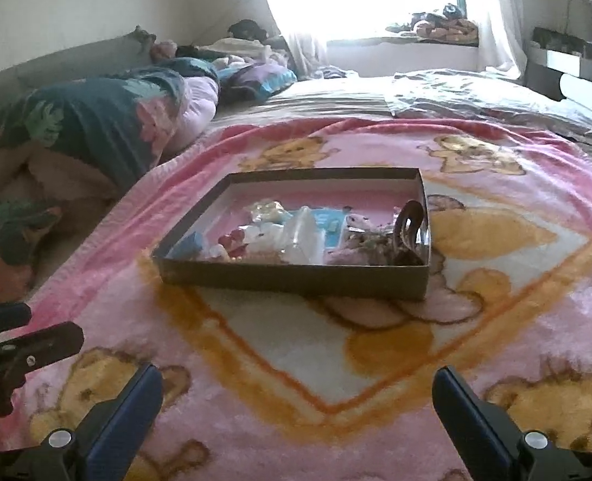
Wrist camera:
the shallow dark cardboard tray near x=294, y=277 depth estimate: 31.1 cm
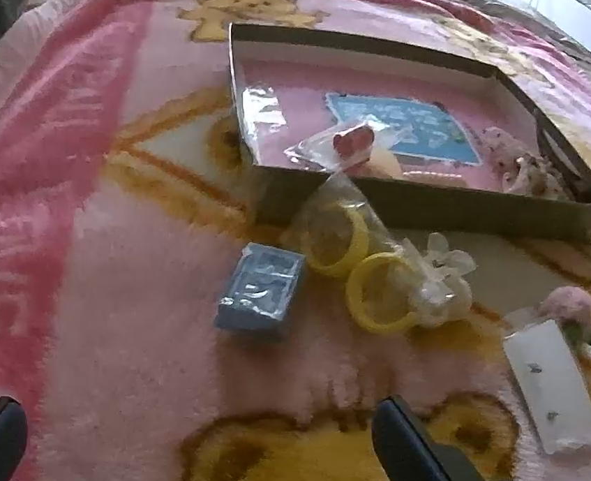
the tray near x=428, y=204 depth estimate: 24.5 cm
